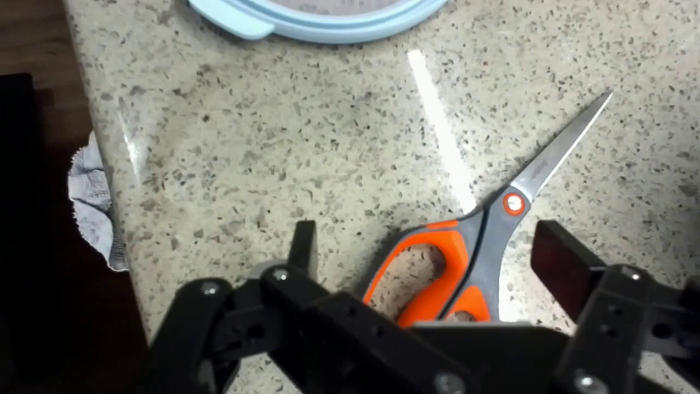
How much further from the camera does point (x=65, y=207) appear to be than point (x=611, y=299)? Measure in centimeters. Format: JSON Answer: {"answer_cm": 84.8}
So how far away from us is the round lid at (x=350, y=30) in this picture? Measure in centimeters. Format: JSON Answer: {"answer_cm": 20.6}
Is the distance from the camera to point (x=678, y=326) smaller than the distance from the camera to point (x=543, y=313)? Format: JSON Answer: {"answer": true}
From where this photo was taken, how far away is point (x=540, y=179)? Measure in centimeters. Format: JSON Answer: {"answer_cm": 21.4}
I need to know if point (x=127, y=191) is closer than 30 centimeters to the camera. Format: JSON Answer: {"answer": true}
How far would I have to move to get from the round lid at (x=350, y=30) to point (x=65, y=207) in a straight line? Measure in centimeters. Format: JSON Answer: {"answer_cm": 100.8}
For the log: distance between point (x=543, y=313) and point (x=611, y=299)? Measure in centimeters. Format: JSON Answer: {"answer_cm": 12.1}
